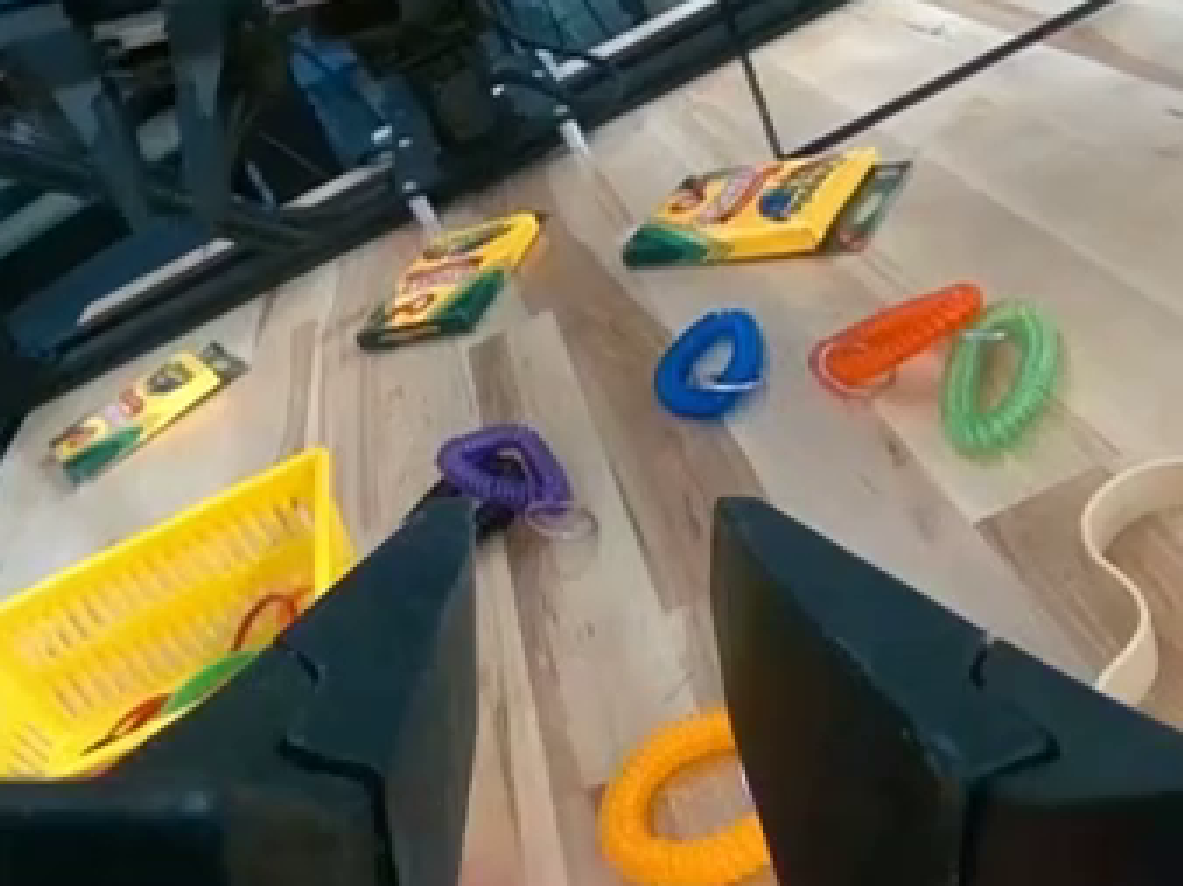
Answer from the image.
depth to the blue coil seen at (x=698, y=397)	0.406 m
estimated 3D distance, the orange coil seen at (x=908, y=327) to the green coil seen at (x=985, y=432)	0.062 m
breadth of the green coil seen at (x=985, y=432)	0.046 m
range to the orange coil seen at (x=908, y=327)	0.379 m
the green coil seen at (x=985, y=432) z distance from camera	0.326 m
